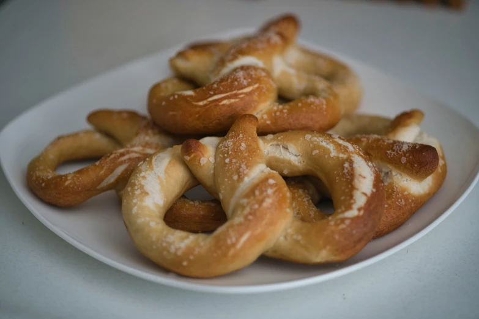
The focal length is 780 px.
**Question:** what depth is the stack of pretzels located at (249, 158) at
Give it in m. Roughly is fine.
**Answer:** 0.34 m, roughly.

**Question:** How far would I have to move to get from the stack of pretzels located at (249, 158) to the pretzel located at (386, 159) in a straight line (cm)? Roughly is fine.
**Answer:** It comes to 7 cm.

